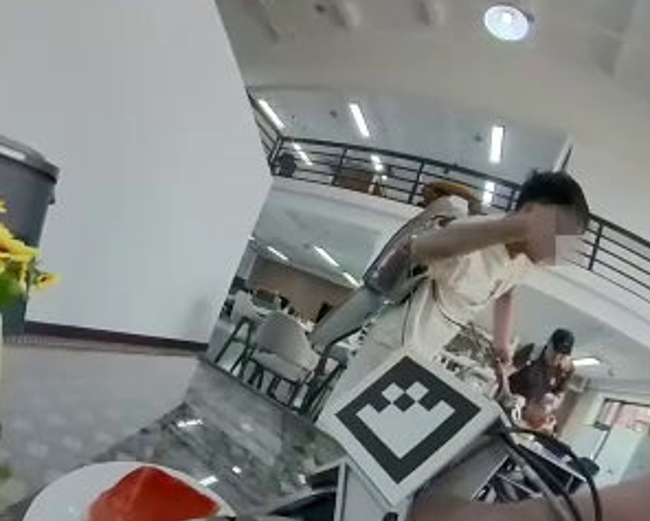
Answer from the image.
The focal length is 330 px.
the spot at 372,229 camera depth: 4.84 m.
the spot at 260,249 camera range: 6.77 m.
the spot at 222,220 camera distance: 3.10 m.
